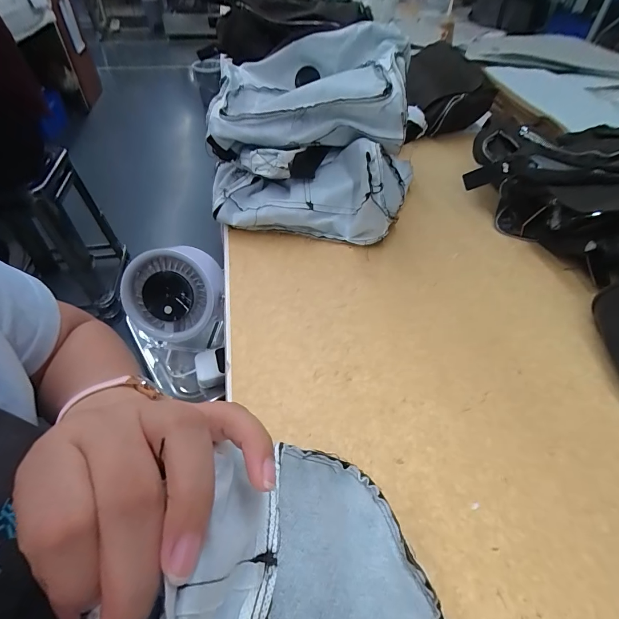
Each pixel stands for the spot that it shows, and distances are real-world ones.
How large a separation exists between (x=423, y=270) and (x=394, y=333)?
0.427 feet

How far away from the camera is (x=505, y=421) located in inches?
12.58

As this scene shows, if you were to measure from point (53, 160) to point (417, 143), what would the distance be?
3.867 feet

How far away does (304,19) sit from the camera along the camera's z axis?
2.487 feet

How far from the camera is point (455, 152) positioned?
0.72 meters

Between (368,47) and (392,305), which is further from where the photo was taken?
(368,47)

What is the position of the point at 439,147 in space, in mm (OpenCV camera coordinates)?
(269, -336, 725)

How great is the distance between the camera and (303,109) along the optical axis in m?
0.45

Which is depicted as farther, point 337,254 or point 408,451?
point 337,254

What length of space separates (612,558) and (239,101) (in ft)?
2.05

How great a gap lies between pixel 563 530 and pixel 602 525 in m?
0.03

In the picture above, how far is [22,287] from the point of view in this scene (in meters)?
0.27

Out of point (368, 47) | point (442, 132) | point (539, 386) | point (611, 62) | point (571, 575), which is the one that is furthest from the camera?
point (611, 62)

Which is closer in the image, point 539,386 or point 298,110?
point 539,386

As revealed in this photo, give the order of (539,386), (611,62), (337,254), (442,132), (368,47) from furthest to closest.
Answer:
(611,62) > (442,132) > (368,47) > (337,254) > (539,386)

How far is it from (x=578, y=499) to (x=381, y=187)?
37.5 centimetres

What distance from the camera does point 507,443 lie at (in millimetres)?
305

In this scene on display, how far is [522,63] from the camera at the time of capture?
3.291 feet

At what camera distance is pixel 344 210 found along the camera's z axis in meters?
0.48

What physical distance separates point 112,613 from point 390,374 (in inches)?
11.16

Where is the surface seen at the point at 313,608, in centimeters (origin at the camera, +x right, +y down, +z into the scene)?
(0.2, 13.4, 15.8)

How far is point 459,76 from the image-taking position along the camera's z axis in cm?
66.4

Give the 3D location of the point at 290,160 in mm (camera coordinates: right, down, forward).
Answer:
(-23, -189, 444)
